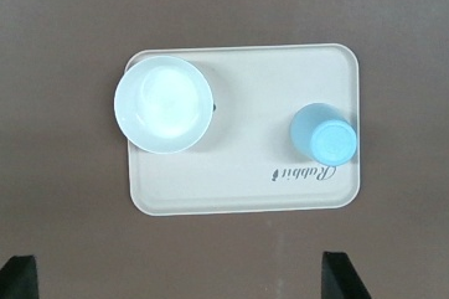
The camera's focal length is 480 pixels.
- Would a finger opening of 40 mm be too small for the blue cup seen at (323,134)? (yes/no)
- Yes.
- right or left: where does the blue cup have to go to get to the tray seen at (246,168)?
- Left.
